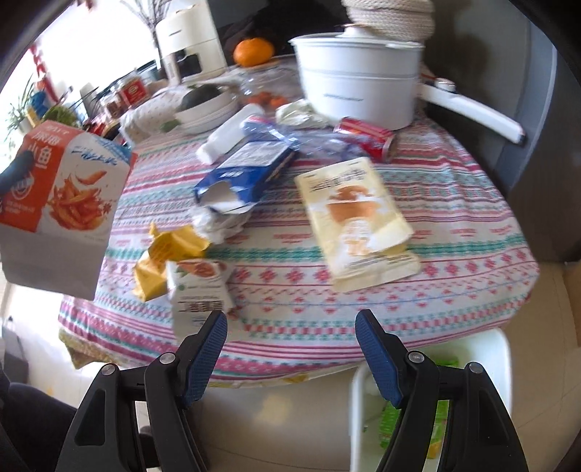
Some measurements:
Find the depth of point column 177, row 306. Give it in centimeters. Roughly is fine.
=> 18 centimeters
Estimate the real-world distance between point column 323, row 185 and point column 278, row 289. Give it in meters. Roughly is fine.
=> 0.13 meters
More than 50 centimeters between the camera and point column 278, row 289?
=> no
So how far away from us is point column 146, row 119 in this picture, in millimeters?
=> 540 millimeters
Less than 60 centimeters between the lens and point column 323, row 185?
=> yes
